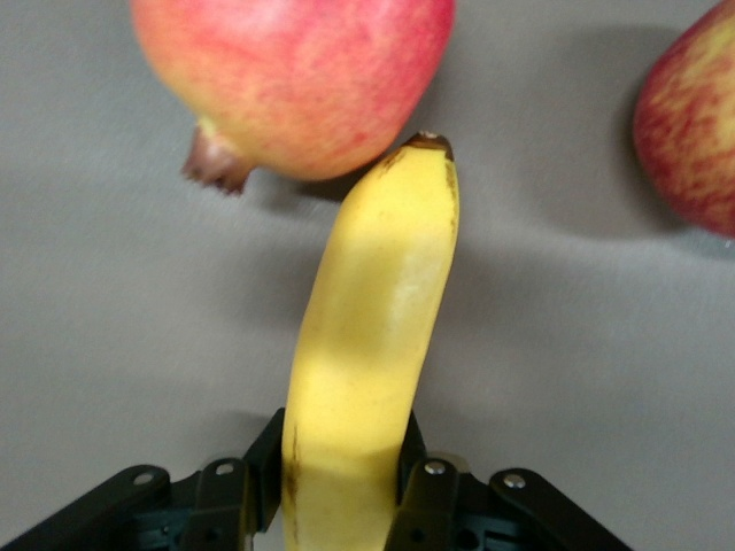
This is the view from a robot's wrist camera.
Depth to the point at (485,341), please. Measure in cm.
about 16 centimetres
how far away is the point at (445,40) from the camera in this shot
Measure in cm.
about 10 centimetres
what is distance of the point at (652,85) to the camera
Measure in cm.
about 13 centimetres
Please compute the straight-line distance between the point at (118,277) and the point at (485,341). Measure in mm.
about 133 millimetres
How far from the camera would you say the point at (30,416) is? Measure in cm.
about 16 centimetres
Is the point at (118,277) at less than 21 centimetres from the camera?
yes
